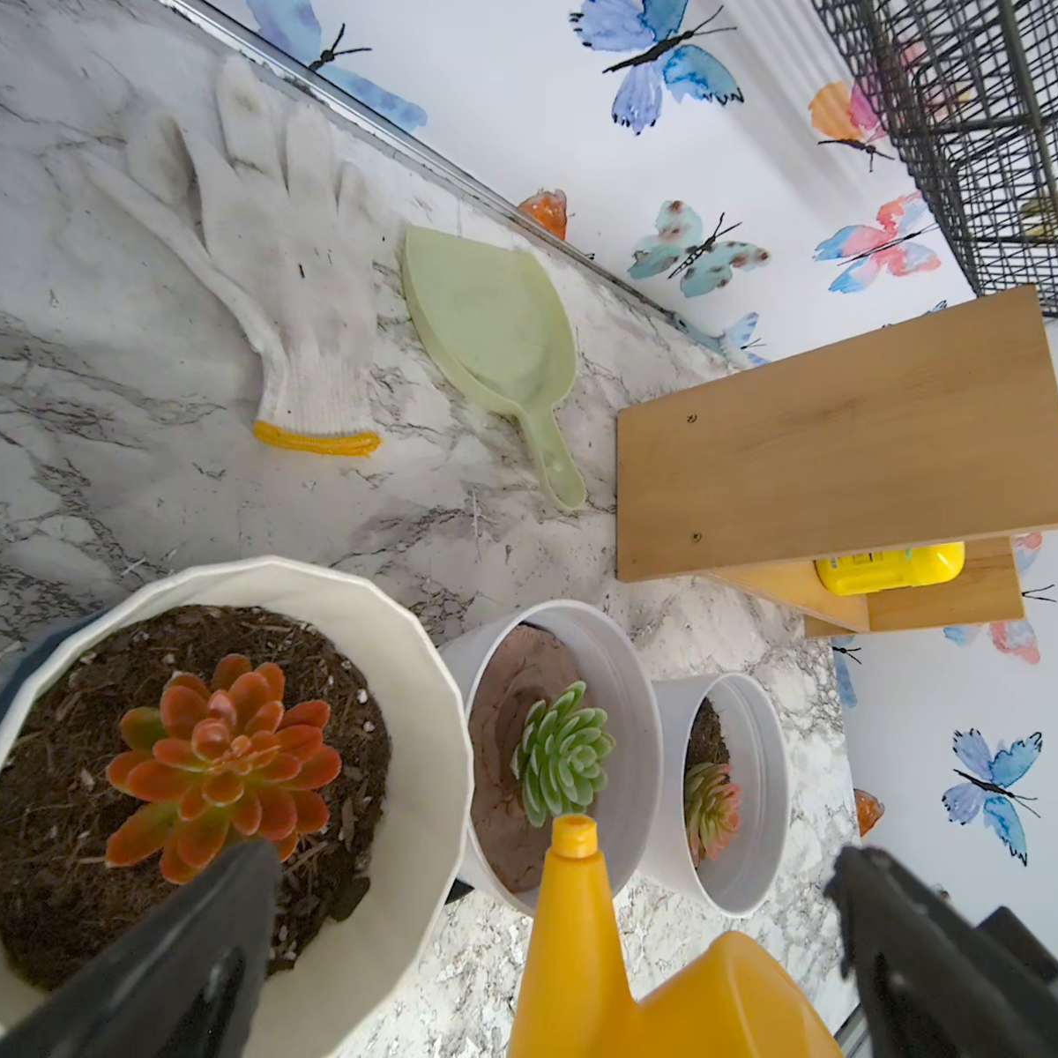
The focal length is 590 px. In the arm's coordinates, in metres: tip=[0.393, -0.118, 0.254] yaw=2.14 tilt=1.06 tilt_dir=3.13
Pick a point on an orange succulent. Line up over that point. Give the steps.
Orange succulent: at (221, 761)
Going straight down, the gripper lands at: (259, 826)
Error right in the picture ≈ -0.013 m
Error up in the picture ≈ 0.018 m
Picture right, in the arm's axes = (cos(yaw), sin(yaw)) = (cos(2.14), sin(2.14)) = (-0.539, 0.842)
Picture up, in the arm's axes = (-sin(yaw), cos(yaw)) = (-0.842, -0.539)
Move = error right · picture right + error up · picture up = -0.013 · (-0.539, 0.842) + 0.018 · (-0.842, -0.539) = (-0.008, -0.021) m
New position = tip + move = (0.393, -0.118) + (-0.008, -0.021) = (0.385, -0.139) m
Distance to move = √((-0.008)² + (-0.021)²) = 0.022 m
Lined up before moving (within 0.02 m)? 0.022 ≥ 0.02, so no
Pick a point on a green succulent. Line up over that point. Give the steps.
Green succulent: at (560, 751)
Going straight down, the gripper lands at: (259, 826)
Error right in the picture ≈ 0.127 m
Error up in the picture ≈ 0.023 m
Picture right, in the arm's axes = (cos(yaw), sin(yaw)) = (cos(2.14), sin(2.14)) = (-0.539, 0.842)
Picture up, in the arm's axes = (-sin(yaw), cos(yaw)) = (-0.842, -0.539)
Move = error right · picture right + error up · picture up = 0.127 · (-0.539, 0.842) + 0.023 · (-0.842, -0.539) = (-0.088, 0.095) m
New position = tip + move = (0.393, -0.118) + (-0.088, 0.095) = (0.305, -0.023) m
Distance to move = √((-0.088)² + 0.095²) = 0.129 m
Lined up before moving (within 0.02 m)? 0.129 ≥ 0.02, so no
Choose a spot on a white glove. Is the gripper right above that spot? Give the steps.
White glove: at (285, 273)
Going straight down, the gripper lands at: (259, 826)
Error right in the picture ≈ 0.003 m
Error up in the picture ≈ 0.255 m
Picture right, in the arm's axes = (cos(yaw), sin(yaw)) = (cos(2.14), sin(2.14)) = (-0.539, 0.842)
Picture up, in the arm's axes = (-sin(yaw), cos(yaw)) = (-0.842, -0.539)
Move = error right · picture right + error up · picture up = 0.003 · (-0.539, 0.842) + 0.255 · (-0.842, -0.539) = (-0.216, -0.135) m
New position = tip + move = (0.393, -0.118) + (-0.216, -0.135) = (0.177, -0.253) m
Distance to move = √((-0.216)² + (-0.135)²) = 0.255 m
Lined up (within 0.02 m)? 0.255 ≥ 0.02, so no
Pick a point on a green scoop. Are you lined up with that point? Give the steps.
Green scoop: at (496, 339)
Going straight down, the gripper lands at: (259, 826)
Error right in the picture ≈ 0.156 m
Error up in the picture ≈ 0.300 m
Picture right, in the arm's axes = (cos(yaw), sin(yaw)) = (cos(2.14), sin(2.14)) = (-0.539, 0.842)
Picture up, in the arm's axes = (-sin(yaw), cos(yaw)) = (-0.842, -0.539)
Move = error right · picture right + error up · picture up = 0.156 · (-0.539, 0.842) + 0.300 · (-0.842, -0.539) = (-0.337, -0.030) m
New position = tip + move = (0.393, -0.118) + (-0.337, -0.030) = (0.056, -0.148) m
Distance to move = √((-0.337)² + (-0.030)²) = 0.338 m
Lined up (within 0.02 m)? 0.338 ≥ 0.02, so no
